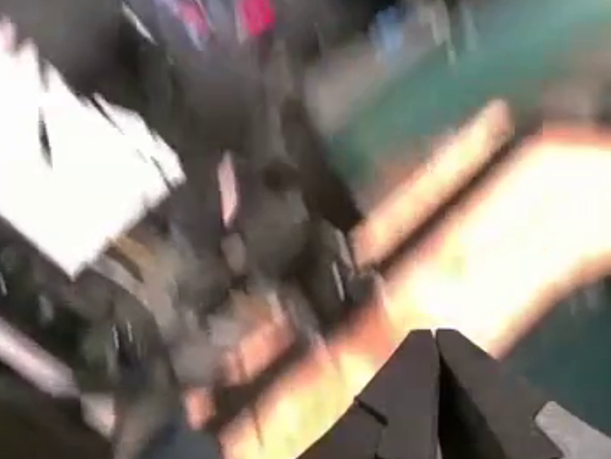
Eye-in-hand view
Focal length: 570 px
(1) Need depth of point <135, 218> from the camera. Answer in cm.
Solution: Approximately 335.0cm.
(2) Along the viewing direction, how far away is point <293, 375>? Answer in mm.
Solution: Somewhere near 735mm.
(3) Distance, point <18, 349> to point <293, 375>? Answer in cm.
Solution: That's roughly 320.7cm.
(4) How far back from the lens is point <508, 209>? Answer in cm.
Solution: Depth: 68.0cm.
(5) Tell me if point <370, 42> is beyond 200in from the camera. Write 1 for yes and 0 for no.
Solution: 0
